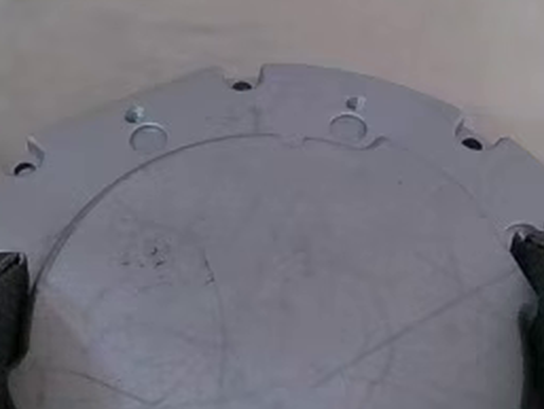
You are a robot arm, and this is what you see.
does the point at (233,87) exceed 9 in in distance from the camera No.
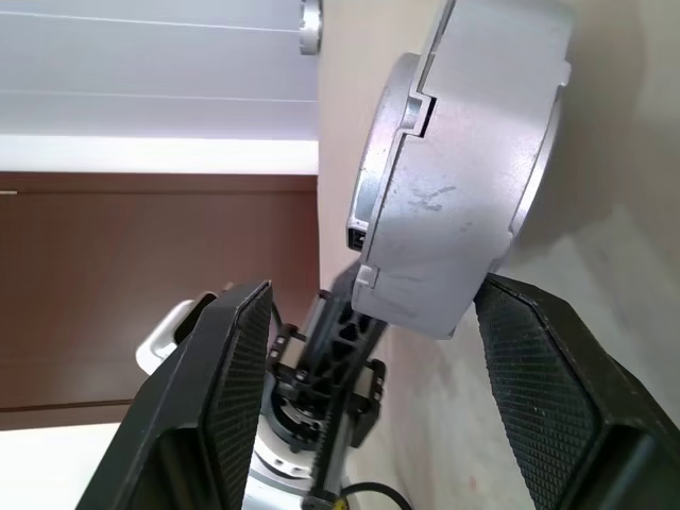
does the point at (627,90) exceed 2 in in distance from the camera Yes.
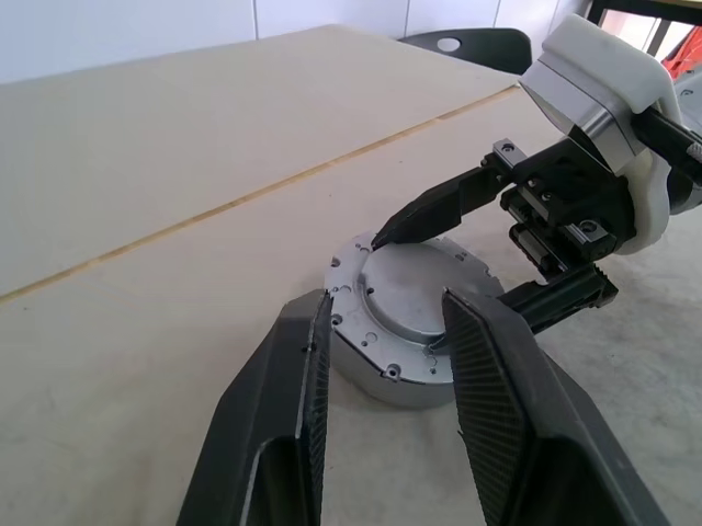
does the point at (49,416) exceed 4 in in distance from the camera Yes.
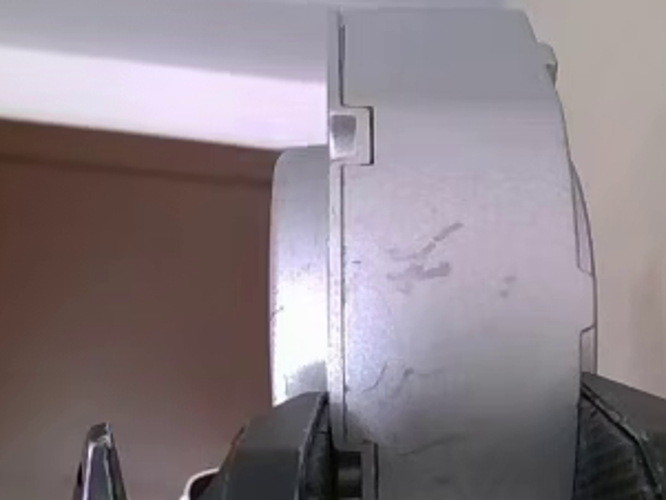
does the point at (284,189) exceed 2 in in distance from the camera Yes.
